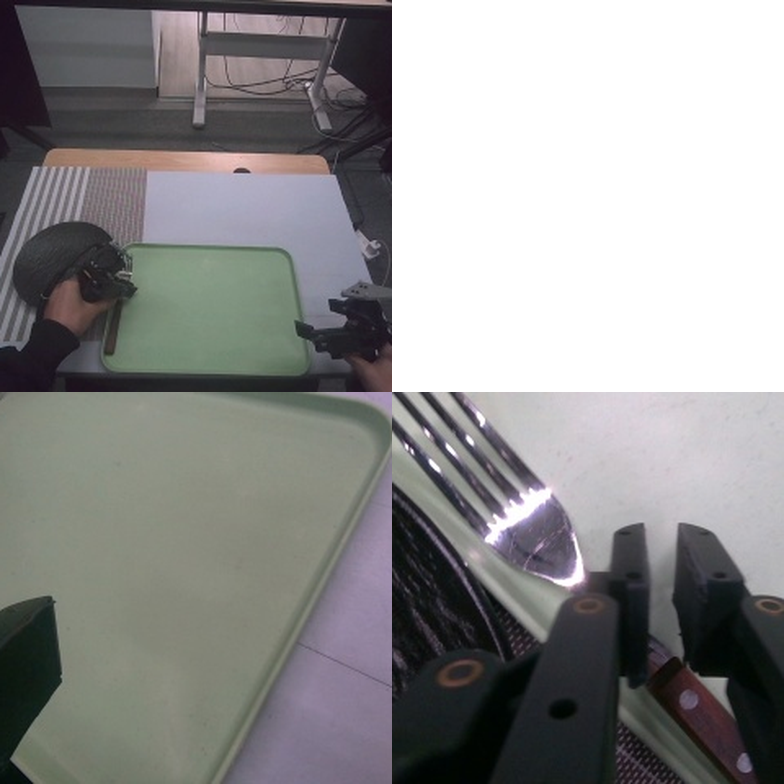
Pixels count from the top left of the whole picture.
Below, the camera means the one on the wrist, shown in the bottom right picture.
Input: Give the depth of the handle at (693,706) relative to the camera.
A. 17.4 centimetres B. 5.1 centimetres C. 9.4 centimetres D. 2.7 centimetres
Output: C. 9.4 centimetres
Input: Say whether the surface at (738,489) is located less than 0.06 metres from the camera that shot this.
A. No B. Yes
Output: A. No
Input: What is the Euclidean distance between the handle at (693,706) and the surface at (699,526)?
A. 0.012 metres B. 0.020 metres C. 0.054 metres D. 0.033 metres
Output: C. 0.054 metres
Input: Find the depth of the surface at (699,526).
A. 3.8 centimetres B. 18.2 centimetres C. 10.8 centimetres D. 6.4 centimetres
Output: C. 10.8 centimetres
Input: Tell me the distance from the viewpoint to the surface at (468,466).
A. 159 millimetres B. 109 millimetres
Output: B. 109 millimetres
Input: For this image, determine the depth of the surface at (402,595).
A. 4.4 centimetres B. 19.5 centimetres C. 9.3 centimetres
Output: C. 9.3 centimetres
